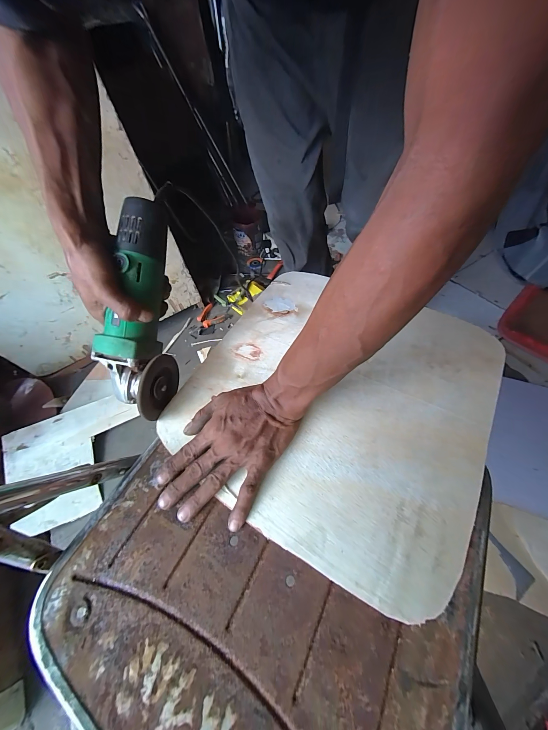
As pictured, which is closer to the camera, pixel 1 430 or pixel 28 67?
pixel 28 67

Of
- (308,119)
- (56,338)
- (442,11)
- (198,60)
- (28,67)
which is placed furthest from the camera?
(198,60)

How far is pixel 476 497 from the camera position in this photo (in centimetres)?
27.1

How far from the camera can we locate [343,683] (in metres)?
0.211

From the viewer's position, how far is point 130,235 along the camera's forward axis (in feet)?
1.036

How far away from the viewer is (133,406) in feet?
2.716

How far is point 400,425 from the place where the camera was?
321 mm

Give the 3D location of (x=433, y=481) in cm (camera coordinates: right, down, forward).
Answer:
(17.2, 12.6, 28.4)

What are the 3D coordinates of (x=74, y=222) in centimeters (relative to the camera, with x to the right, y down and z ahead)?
(-22.0, -15.7, 29.2)

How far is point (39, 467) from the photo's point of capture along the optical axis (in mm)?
704

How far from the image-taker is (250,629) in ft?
0.764

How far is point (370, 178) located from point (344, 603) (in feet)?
2.050

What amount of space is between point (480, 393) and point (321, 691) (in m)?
0.340

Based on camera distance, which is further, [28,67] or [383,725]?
[28,67]

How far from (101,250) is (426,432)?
0.436m

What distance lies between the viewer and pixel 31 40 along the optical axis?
25.2 centimetres

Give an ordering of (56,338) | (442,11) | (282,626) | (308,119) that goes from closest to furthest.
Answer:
1. (442,11)
2. (282,626)
3. (308,119)
4. (56,338)

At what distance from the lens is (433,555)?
0.248 m

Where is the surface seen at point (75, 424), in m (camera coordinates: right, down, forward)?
(-0.583, 0.176, 0.775)

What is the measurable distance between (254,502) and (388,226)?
11.13 inches

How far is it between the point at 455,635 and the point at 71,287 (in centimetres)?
100.5

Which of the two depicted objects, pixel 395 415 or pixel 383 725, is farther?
pixel 395 415

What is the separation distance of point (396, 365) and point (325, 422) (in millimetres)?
129
